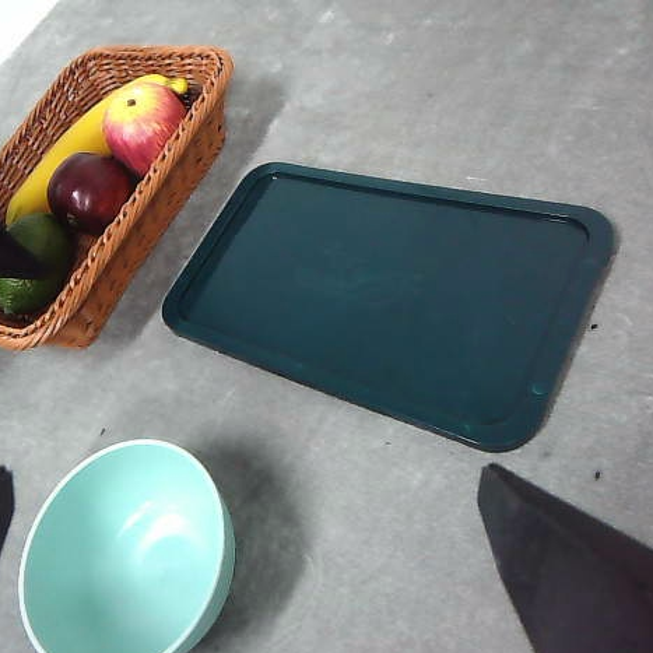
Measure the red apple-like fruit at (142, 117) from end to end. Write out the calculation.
Physical size ≈ 6.9 cm
Edges: (115, 156), (166, 86)
Size in the image = √((166 - 115)² + (156 - 86)²) = 87 px
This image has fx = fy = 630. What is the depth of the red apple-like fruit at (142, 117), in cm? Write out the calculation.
Distance from the camera = focal length · physical size / size in the image = 630 · 6.9 / 87 = 50.0 cm
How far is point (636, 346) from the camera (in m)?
0.332
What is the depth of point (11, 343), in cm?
42.8
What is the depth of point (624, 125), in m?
0.404
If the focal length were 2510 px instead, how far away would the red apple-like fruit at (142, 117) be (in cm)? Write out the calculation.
Distance from the camera = focal length · physical size / size in the image = 2510 · 6.9 / 87 = 199.1 cm
